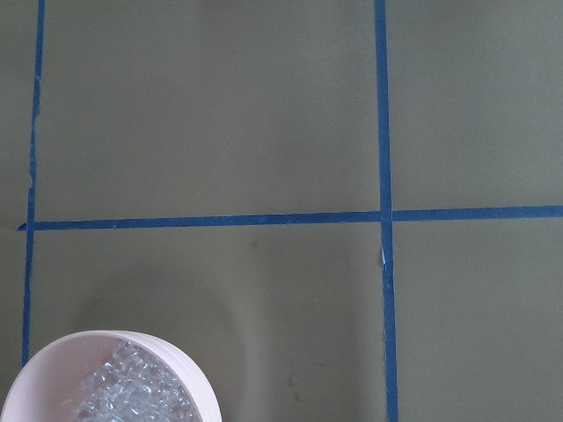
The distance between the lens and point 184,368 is 13.1 in.
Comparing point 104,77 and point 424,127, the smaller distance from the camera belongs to point 424,127.
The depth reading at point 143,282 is 17.2 in.
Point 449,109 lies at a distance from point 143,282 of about 14.0 in.
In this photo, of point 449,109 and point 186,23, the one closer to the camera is point 449,109.
